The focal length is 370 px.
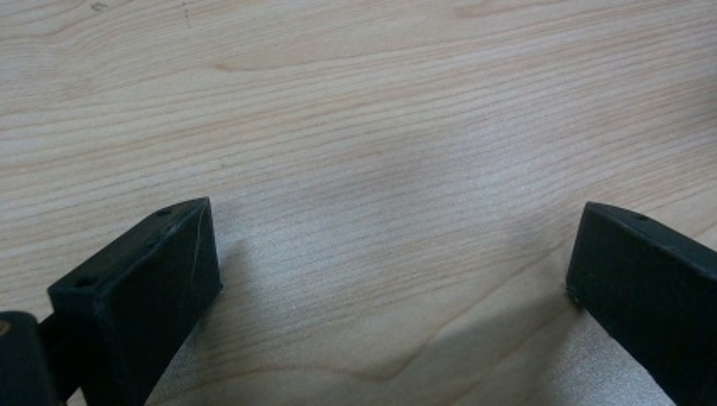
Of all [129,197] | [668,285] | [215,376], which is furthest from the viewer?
[129,197]

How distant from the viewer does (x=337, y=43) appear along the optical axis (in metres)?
0.132

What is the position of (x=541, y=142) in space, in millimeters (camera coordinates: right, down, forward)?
(57, -19, 114)

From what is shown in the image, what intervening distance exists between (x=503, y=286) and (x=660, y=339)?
0.115ft

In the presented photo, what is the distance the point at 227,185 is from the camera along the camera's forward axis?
10.8cm

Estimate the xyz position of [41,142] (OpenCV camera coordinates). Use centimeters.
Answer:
(-10.0, -1.9, 11.5)

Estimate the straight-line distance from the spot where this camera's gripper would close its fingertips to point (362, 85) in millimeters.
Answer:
49

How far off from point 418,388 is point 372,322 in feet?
0.060

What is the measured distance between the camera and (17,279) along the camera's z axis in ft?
0.317

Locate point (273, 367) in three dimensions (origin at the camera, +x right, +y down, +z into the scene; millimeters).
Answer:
(-20, 39, 87)

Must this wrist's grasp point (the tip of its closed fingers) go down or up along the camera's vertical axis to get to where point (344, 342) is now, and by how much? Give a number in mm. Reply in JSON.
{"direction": "down", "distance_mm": 27}

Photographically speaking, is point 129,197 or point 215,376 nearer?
point 215,376

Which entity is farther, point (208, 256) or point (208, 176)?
point (208, 176)

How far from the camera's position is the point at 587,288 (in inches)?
3.17

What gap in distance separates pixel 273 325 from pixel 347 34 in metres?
0.103

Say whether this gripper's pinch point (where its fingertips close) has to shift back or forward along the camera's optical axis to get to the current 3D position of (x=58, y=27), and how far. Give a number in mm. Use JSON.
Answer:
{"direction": "forward", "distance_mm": 23}

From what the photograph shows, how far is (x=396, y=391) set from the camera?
0.085 m

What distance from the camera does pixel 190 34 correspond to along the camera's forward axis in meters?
0.135

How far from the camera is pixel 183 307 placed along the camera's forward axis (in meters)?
0.072

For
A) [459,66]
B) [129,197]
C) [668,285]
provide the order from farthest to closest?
1. [459,66]
2. [129,197]
3. [668,285]

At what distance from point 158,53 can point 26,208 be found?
2.59 inches

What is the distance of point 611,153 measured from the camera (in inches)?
4.43

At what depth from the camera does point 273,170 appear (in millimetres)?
110

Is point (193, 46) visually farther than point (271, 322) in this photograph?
Yes

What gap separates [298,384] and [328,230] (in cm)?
3.9

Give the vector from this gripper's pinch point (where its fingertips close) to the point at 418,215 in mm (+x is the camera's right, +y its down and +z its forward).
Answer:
(7, -4, -10)

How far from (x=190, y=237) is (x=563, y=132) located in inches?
4.39
